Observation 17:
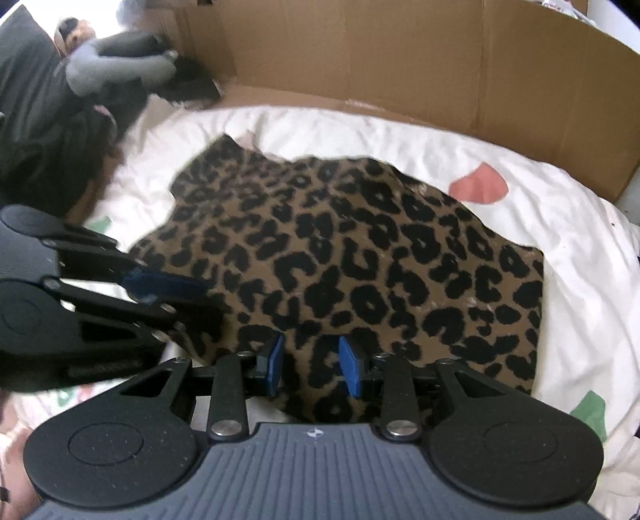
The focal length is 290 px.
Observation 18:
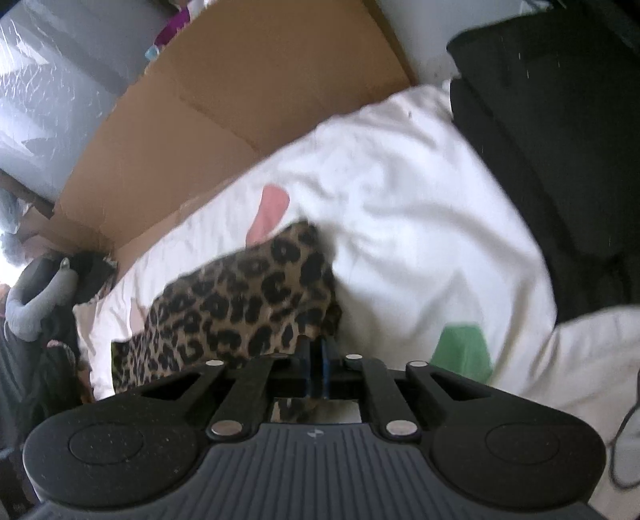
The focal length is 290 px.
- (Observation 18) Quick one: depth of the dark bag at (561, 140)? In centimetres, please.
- 13.3 cm, roughly.
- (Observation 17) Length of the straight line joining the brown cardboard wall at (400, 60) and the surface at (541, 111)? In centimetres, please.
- They're about 16.6 cm apart.
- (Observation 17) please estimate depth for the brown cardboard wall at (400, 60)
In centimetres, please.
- Looks like 26.1 cm.
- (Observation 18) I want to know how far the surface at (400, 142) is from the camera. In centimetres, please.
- The depth is 23.4 cm.
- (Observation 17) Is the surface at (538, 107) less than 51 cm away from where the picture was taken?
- Yes
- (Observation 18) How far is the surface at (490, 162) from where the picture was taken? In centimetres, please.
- Approximately 17.8 cm.
